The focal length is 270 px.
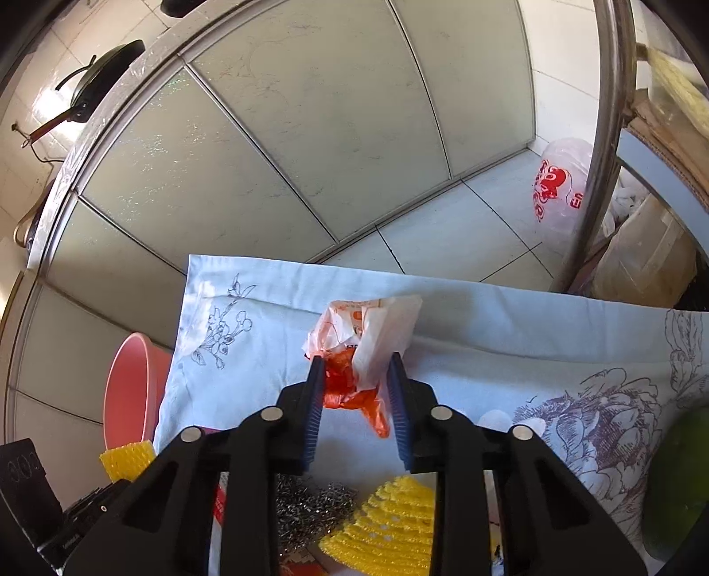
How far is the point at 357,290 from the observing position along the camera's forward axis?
0.565ft

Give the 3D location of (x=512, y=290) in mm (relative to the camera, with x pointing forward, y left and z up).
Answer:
(131, -86, 1)

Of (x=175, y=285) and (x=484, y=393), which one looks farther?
(x=175, y=285)

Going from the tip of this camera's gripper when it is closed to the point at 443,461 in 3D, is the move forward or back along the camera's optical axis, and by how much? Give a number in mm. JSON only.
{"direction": "back", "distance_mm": 68}

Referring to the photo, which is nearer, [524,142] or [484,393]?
[484,393]

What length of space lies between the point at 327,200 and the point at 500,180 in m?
0.553

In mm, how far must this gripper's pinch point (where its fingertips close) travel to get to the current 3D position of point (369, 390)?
14

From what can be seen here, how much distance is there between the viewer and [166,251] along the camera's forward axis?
0.591 metres

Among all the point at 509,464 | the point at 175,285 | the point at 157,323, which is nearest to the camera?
the point at 509,464

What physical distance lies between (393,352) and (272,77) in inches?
21.28

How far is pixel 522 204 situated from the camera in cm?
67.0

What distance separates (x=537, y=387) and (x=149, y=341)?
0.410 m

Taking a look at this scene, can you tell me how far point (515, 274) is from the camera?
60.5 centimetres

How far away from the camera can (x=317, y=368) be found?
4.19 inches

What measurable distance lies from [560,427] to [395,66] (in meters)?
0.643

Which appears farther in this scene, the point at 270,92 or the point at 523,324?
the point at 270,92

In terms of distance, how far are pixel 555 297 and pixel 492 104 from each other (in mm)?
726

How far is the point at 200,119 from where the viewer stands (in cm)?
39.3

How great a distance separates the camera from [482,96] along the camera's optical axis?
0.523 m

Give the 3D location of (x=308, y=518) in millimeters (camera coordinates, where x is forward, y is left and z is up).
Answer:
(99, 23, -111)

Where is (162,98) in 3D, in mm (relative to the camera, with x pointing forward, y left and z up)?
(318, 368, 370)

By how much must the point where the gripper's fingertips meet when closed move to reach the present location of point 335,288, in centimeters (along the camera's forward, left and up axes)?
(5.1, 1.5, 3.9)

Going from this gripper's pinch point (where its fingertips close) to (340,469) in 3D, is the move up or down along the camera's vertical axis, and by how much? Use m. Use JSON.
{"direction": "down", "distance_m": 0.069}

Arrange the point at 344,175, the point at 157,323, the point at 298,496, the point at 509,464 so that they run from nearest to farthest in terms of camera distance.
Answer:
the point at 509,464, the point at 298,496, the point at 344,175, the point at 157,323

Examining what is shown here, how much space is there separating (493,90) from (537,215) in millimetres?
362

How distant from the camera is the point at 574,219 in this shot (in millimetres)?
443

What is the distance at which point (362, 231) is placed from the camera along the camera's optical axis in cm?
79.9
